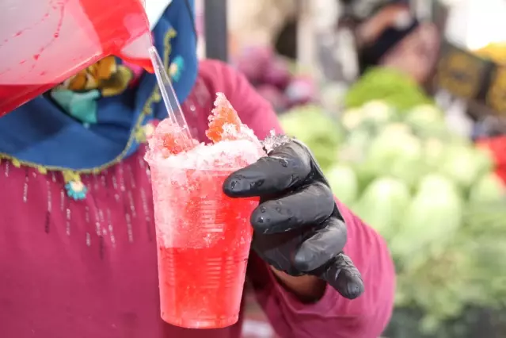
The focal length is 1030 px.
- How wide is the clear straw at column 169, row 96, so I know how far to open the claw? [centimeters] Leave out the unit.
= 0.8
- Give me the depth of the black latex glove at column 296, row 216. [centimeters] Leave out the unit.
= 63.0
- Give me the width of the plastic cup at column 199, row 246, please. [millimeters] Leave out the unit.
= 59
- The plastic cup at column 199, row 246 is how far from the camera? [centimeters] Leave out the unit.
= 65.1
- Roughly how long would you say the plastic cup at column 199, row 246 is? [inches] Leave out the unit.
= 4.0
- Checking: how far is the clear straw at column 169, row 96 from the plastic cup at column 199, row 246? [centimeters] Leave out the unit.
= 10.0
